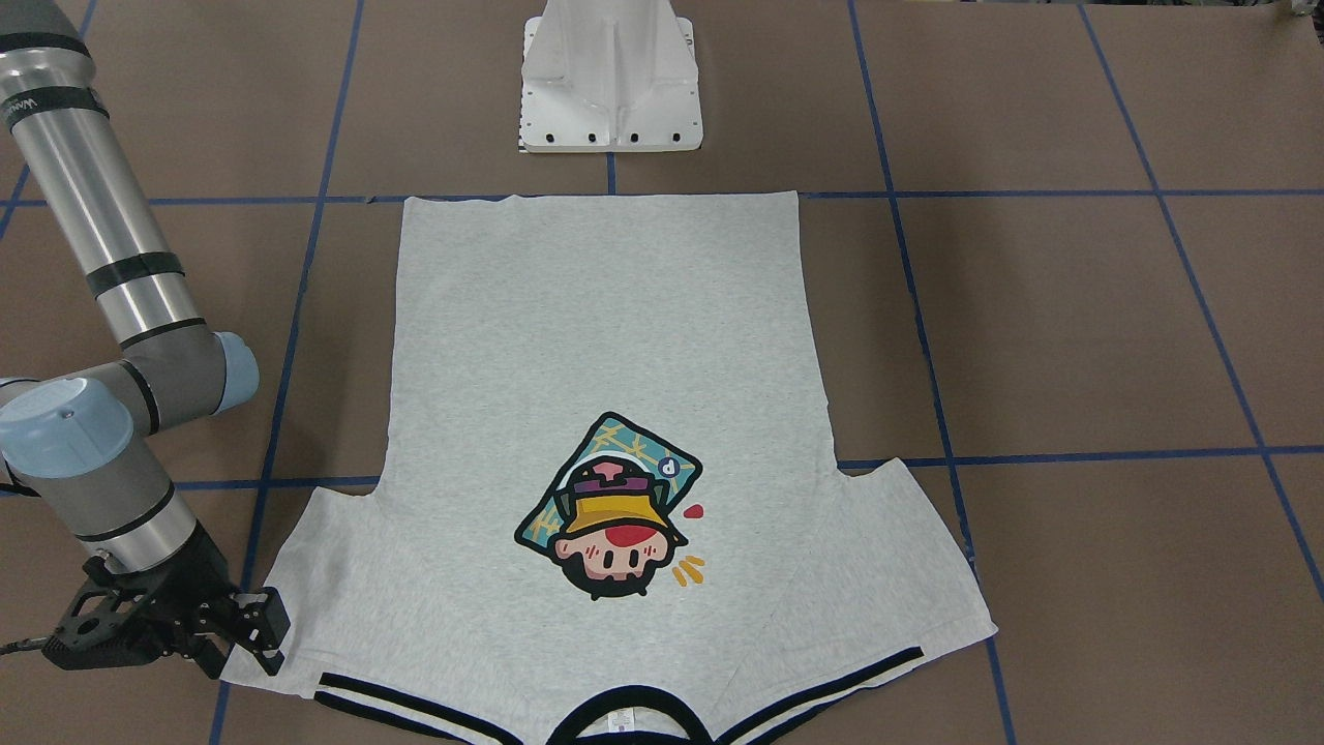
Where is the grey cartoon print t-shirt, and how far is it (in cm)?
(610, 500), 81.6 cm
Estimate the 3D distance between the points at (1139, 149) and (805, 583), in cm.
84.9
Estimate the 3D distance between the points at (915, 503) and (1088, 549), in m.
0.20
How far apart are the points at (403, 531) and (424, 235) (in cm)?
40.0
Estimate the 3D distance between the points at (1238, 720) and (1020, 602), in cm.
24.3
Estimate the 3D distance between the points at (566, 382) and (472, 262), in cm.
21.2
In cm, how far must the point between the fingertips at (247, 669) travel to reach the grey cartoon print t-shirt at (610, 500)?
39.9
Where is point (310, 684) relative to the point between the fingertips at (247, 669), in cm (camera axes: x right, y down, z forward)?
5.9, 1.8, 0.9
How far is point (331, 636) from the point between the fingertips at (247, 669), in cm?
7.8
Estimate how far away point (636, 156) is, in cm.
102.9
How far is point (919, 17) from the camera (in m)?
1.19
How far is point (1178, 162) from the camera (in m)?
1.07
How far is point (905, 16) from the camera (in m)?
1.19
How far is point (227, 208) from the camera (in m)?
0.97
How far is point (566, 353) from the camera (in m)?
0.89
